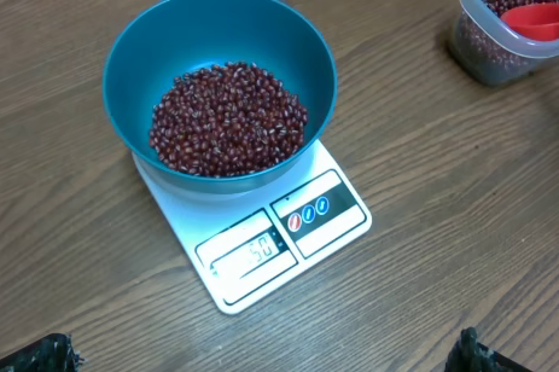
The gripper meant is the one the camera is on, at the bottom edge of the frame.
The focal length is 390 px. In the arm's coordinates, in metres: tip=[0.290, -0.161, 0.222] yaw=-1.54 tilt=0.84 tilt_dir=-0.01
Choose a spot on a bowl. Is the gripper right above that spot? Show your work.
Bowl: pixel (151, 54)
Spot straight below the gripper: (252, 371)
Error right in the image: about -0.088 m
Error up in the image: about 0.239 m
Image right, in the arm's axes = (cos(yaw), sin(yaw)) = (cos(-1.54), sin(-1.54)) = (0.031, -1.000)
Image up, in the arm's axes = (-sin(yaw), cos(yaw)) = (1.000, 0.031)
Move = error right * image right + error up * image up = -0.088 * (0.031, -1.000) + 0.239 * (1.000, 0.031) = (0.236, 0.095) m
Target = tip + move = (0.290, -0.161) + (0.236, 0.095) = (0.526, -0.066) m
Distance to move = sqrt(0.236^2 + 0.095^2) = 0.254 m
Lined up (within 0.02 m)? 0.254 >= 0.02, so no
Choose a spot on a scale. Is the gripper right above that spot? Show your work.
Scale: pixel (268, 230)
Spot straight below the gripper: (252, 371)
Error right in the image: about 0.011 m
Error up in the image: about 0.111 m
Image right, in the arm's axes = (cos(yaw), sin(yaw)) = (cos(-1.54), sin(-1.54)) = (0.031, -1.000)
Image up, in the arm's axes = (-sin(yaw), cos(yaw)) = (1.000, 0.031)
Move = error right * image right + error up * image up = 0.011 * (0.031, -1.000) + 0.111 * (1.000, 0.031) = (0.111, -0.008) m
Target = tip + move = (0.290, -0.161) + (0.111, -0.008) = (0.401, -0.169) m
Distance to move = sqrt(0.111^2 + (-0.008)^2) = 0.111 m
Lined up (within 0.02 m)? 0.111 >= 0.02, so no
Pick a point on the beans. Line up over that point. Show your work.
Beans: pixel (227, 117)
Spot straight below the gripper: (252, 371)
Error right in the image: about -0.024 m
Error up in the image: about 0.194 m
Image right, in the arm's axes = (cos(yaw), sin(yaw)) = (cos(-1.54), sin(-1.54)) = (0.031, -1.000)
Image up, in the arm's axes = (-sin(yaw), cos(yaw)) = (1.000, 0.031)
Move = error right * image right + error up * image up = -0.024 * (0.031, -1.000) + 0.194 * (1.000, 0.031) = (0.193, 0.030) m
Target = tip + move = (0.290, -0.161) + (0.193, 0.030) = (0.483, -0.131) m
Distance to move = sqrt(0.193^2 + 0.030^2) = 0.195 m
Lined up already (within 0.02 m)? 0.195 >= 0.02, so no
